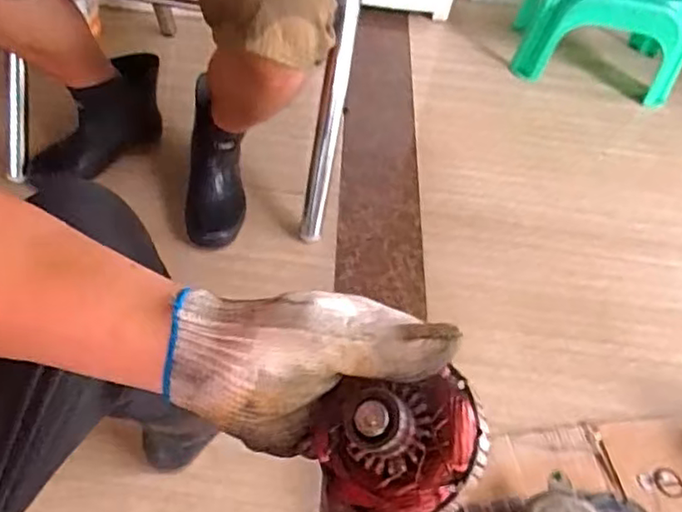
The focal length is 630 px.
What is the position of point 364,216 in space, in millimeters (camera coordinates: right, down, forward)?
(41, -72, 1160)

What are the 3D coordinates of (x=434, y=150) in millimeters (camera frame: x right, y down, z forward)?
(192, -222, 1333)

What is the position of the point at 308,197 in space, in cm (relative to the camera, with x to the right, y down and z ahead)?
(-6.1, -10.6, 113.4)

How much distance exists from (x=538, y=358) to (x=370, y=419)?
31.14 inches

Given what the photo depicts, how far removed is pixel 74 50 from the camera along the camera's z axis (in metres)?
0.884

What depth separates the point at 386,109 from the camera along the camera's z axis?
1401 millimetres

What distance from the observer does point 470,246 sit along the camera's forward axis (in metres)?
1.136

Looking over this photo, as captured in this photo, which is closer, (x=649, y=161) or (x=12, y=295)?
(x=12, y=295)

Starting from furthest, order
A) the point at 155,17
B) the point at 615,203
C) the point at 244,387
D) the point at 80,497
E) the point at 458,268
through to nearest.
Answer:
the point at 155,17 > the point at 615,203 > the point at 458,268 > the point at 80,497 > the point at 244,387

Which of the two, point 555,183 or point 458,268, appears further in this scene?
point 555,183

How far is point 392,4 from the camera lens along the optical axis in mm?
1639

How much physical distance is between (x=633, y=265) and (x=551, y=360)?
30.7cm

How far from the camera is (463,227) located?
1171mm

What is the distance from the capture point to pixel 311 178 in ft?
3.719

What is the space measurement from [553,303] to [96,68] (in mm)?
836

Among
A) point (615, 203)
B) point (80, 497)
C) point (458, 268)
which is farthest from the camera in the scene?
point (615, 203)

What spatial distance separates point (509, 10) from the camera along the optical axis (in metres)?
1.767

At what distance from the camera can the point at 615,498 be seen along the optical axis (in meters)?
0.858

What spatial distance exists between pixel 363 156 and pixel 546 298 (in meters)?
0.443

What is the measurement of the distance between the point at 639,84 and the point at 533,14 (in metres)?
0.341

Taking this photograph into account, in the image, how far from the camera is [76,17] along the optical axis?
0.840 meters

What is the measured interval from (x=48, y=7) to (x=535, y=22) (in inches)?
45.80

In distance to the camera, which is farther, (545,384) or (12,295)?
(545,384)
